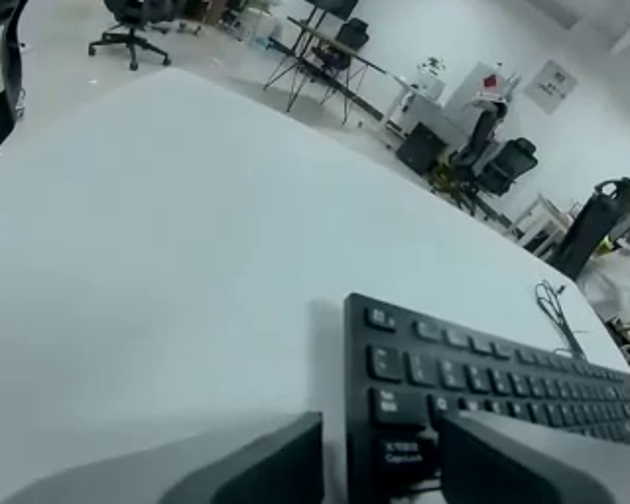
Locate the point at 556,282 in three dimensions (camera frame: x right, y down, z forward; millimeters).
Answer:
(412, 50, 409)

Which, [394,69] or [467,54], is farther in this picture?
[394,69]

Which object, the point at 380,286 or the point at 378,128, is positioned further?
the point at 378,128

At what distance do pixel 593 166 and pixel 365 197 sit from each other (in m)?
4.15

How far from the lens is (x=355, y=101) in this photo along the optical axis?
13.726ft

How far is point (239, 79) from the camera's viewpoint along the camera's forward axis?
2.60 meters

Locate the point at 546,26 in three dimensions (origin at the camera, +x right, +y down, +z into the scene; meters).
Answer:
(2.651, -2.869, 2.479)

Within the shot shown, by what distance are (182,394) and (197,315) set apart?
34 millimetres

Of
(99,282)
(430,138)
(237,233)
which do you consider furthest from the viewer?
(430,138)

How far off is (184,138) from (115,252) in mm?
117

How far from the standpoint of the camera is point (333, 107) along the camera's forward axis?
3.40 meters

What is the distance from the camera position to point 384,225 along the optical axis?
25.5 cm

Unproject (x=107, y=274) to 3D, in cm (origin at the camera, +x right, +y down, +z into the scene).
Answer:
(-8.9, 0.9, 11.9)

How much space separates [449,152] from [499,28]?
183.7cm

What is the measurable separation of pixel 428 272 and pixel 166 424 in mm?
207

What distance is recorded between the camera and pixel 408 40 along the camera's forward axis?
349.5 cm

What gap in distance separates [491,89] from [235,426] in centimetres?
387.2

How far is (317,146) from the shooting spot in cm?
30.7

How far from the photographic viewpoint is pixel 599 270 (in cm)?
96.2

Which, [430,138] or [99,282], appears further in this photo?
[430,138]

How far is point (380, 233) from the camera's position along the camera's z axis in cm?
24.3

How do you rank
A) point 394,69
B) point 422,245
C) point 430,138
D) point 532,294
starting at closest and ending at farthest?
point 422,245 → point 532,294 → point 430,138 → point 394,69

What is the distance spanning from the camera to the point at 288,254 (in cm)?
17.7
